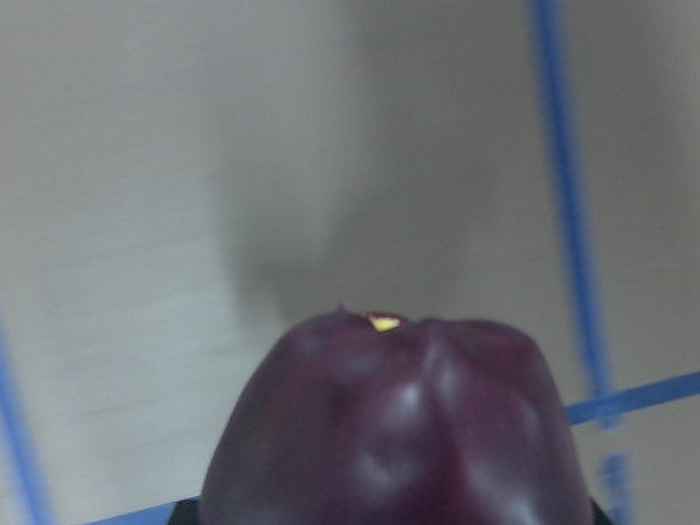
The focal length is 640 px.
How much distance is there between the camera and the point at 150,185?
0.823ft

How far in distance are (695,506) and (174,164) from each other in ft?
0.877

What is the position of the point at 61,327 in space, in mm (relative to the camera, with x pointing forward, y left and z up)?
(252, 116, -26)

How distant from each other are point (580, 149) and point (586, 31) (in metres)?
0.046

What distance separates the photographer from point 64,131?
246mm

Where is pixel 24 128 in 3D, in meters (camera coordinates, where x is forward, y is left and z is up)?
(0.245, 0.126, 0.052)

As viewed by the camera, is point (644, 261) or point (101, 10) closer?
point (101, 10)

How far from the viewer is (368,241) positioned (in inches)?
10.24

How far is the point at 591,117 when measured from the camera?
26.3cm

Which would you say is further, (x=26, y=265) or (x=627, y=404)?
(x=627, y=404)

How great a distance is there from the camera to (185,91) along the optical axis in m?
0.249

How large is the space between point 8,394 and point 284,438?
0.166m

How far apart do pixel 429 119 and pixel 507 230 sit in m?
0.055

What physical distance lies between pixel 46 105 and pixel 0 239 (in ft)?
0.181

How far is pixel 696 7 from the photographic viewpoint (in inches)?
10.35

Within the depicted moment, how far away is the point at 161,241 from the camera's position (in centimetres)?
25.3

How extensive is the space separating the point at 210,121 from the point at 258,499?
16.0 centimetres

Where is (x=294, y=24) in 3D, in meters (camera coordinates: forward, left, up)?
(0.251, 0.022, 0.092)

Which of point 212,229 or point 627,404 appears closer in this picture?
point 212,229

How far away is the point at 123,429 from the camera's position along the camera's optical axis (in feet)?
0.846

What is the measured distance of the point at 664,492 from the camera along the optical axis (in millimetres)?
280
